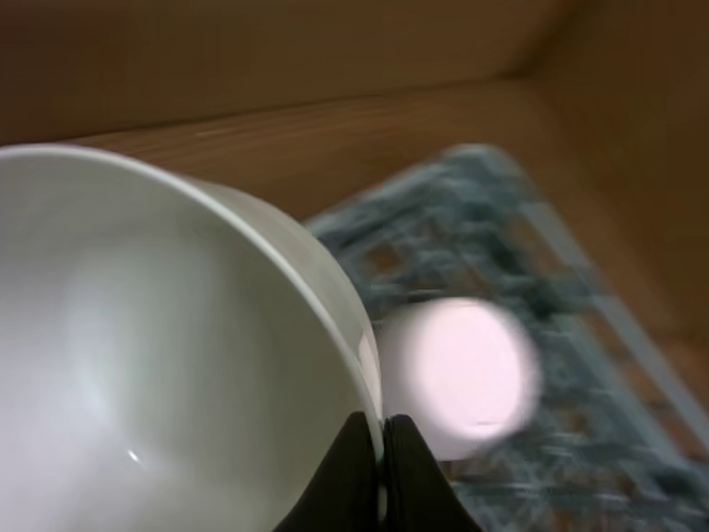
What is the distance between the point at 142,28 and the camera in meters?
0.342

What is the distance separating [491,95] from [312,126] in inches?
10.04

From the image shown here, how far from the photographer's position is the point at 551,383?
0.418m

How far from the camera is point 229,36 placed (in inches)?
15.14

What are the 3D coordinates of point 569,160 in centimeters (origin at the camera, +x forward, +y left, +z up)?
(59.9, -27.6, 13.5)

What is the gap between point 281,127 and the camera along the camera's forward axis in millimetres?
473

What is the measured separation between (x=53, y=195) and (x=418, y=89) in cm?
50.2

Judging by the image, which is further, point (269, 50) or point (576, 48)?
point (576, 48)

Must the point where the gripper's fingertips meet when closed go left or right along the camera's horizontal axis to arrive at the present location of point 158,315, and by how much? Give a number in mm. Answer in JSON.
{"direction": "left", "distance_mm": 61}

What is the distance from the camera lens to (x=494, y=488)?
38.5 centimetres

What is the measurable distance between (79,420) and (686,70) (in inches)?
22.45

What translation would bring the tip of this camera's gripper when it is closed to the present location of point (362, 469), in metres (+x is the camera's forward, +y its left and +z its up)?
(-0.024, 0.003, 0.005)

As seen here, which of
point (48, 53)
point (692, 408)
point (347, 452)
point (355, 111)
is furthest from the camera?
point (355, 111)

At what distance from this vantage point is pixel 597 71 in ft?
1.784

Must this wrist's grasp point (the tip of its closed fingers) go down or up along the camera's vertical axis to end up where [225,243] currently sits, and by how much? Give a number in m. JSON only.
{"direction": "up", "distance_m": 0.041}

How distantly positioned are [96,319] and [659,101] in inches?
22.25

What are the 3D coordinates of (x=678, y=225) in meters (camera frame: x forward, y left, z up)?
(0.519, -0.366, 0.046)

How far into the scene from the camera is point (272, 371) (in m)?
0.139

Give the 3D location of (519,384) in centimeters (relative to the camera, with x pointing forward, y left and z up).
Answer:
(33.4, -11.7, -8.4)

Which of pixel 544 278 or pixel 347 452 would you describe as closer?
pixel 347 452

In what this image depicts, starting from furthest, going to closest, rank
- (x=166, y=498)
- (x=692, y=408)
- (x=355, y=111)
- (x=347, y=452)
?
(x=355, y=111), (x=692, y=408), (x=166, y=498), (x=347, y=452)

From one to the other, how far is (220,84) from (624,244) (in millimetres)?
489

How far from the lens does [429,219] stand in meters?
0.399

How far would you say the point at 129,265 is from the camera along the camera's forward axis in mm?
138

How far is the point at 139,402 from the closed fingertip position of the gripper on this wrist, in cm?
8.1

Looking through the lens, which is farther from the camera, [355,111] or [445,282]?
[355,111]

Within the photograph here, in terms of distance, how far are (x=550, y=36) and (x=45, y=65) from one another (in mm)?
539
